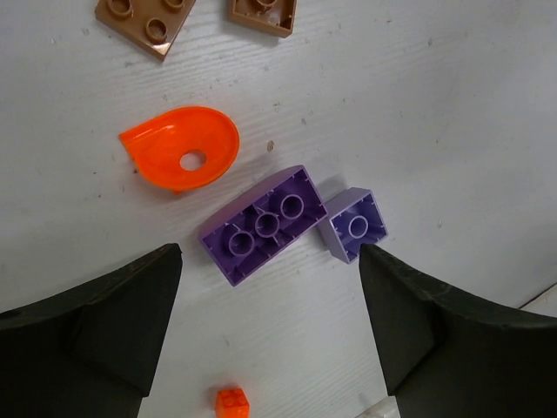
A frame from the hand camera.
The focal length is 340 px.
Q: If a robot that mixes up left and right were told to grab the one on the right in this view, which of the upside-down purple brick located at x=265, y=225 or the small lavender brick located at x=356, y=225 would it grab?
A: The upside-down purple brick.
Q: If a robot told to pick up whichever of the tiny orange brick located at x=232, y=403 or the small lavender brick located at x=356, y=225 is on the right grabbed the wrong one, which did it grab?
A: The tiny orange brick.
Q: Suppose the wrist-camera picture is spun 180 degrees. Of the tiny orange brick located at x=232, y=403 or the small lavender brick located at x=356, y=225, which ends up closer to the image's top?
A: The tiny orange brick.
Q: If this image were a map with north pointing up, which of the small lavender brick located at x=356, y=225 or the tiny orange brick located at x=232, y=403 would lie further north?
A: The small lavender brick.
